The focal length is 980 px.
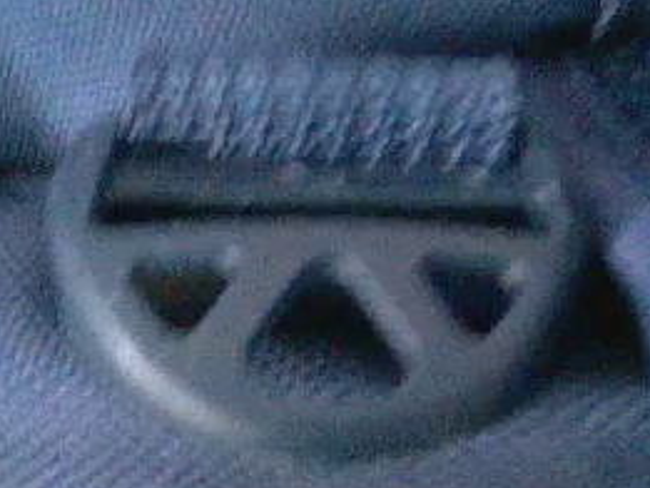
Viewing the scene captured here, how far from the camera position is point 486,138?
66 millimetres

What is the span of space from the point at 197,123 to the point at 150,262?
0.011 m

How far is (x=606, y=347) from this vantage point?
2.50 inches

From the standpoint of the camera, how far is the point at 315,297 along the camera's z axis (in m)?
0.063

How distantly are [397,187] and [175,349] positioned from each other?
1.8cm

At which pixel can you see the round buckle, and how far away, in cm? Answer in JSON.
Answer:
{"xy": [307, 290], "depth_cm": 6.4}

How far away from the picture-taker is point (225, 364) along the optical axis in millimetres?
60

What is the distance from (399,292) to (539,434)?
13 mm

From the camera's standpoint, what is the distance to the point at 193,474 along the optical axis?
6.4 centimetres

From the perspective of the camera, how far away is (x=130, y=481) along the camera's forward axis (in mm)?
64

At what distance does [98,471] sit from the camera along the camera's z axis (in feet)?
0.209

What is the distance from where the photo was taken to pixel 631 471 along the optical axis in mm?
63

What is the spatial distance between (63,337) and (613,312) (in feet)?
0.119

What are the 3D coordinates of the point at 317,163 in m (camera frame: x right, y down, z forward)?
(0.000, -0.005, 0.067)

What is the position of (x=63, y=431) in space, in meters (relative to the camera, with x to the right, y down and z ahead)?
(-0.017, 0.012, 0.064)
